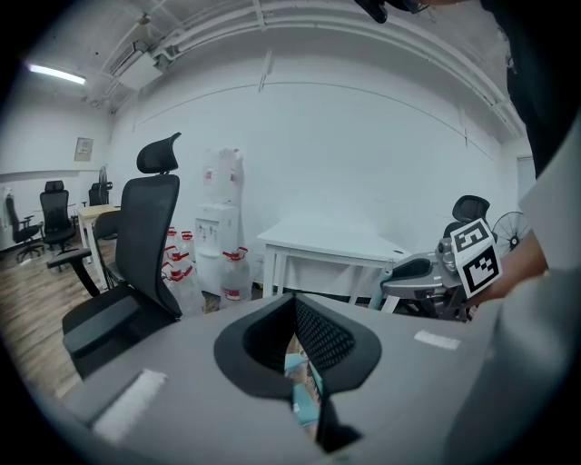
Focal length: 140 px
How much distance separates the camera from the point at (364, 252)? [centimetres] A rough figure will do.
Approximately 61 cm.

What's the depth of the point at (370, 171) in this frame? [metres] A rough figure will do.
That's 1.03 m.

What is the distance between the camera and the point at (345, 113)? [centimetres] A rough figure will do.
Its depth is about 95 cm.

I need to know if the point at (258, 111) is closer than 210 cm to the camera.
yes

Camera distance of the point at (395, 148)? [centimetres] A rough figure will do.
About 95 cm from the camera.

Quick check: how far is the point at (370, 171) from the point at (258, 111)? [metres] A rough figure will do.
roughly 1.17 m

